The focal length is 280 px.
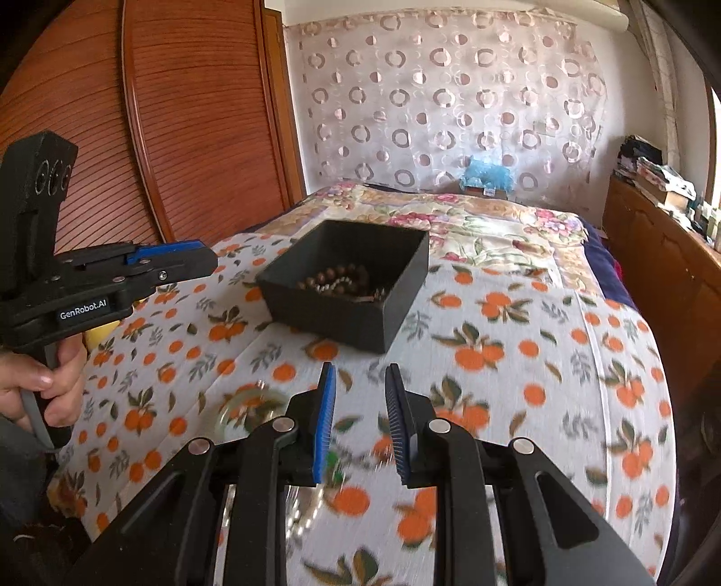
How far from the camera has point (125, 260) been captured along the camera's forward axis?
0.14m

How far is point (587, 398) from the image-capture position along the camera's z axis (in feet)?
0.53

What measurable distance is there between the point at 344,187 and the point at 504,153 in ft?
3.89

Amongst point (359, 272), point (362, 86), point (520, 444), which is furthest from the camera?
point (362, 86)

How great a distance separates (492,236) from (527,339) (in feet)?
2.86

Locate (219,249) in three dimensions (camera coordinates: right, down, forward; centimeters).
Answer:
(-24.6, -9.7, 44.2)

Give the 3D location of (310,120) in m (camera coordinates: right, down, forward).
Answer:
(-0.398, -1.503, 1.890)

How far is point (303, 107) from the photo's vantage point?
6.009ft

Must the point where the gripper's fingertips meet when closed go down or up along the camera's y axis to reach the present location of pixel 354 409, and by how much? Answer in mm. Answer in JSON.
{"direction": "down", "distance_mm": 41}

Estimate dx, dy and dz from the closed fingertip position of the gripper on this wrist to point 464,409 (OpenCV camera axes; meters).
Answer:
(0.075, 0.040, 0.051)

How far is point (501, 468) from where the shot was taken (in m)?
0.06

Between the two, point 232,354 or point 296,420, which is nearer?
point 296,420

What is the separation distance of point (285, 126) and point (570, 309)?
2281 mm

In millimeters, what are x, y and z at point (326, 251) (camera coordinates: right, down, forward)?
(-38, -63, 327)

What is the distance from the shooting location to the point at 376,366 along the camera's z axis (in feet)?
0.73

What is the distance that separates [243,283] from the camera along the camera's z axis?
34.2 cm

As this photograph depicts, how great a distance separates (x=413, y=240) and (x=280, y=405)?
0.667ft

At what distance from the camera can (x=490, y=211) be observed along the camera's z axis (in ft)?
3.69

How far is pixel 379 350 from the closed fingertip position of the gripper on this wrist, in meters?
0.10

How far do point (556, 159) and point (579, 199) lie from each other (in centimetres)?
33.4

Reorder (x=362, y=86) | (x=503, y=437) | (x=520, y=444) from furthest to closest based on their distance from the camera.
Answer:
(x=362, y=86) → (x=503, y=437) → (x=520, y=444)

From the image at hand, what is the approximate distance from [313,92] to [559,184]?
1.97 m

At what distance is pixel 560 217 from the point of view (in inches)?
40.27

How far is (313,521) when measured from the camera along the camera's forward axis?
0.428 feet

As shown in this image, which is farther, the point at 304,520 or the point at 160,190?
the point at 160,190

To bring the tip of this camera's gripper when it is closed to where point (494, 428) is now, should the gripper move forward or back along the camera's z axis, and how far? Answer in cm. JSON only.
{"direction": "forward", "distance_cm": 3.5}

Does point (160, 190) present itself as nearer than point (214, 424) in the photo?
No
